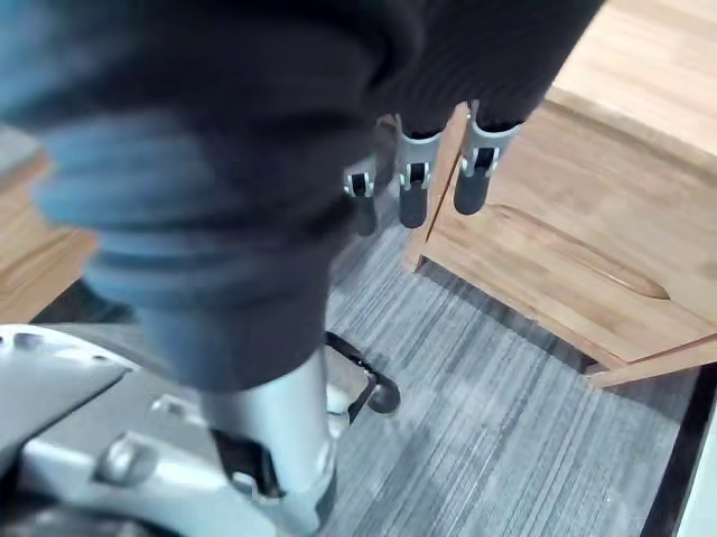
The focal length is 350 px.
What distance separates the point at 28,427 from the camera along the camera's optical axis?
5.44 inches

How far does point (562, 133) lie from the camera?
1.300 ft

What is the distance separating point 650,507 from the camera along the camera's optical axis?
675 mm

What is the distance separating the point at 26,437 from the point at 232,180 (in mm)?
146

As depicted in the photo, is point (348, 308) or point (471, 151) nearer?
point (471, 151)

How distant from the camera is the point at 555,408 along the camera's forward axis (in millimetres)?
761

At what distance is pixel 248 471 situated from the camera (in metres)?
0.131

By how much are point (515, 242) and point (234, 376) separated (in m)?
0.576

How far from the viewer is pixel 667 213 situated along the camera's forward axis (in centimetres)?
39.0

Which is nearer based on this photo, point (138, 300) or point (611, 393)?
point (138, 300)

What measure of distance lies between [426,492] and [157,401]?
2.296 feet

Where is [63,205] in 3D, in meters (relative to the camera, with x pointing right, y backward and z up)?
(-0.052, -0.066, 0.015)

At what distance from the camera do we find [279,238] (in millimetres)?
72

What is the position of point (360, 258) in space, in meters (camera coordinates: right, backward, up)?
(0.049, -0.938, 0.071)

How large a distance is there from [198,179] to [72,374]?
163 millimetres

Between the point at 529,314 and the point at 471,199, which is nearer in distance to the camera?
the point at 471,199

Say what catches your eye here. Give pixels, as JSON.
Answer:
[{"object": "wooden bedside cabinet", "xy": [559, 225]}]

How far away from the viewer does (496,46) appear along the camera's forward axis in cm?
7.0
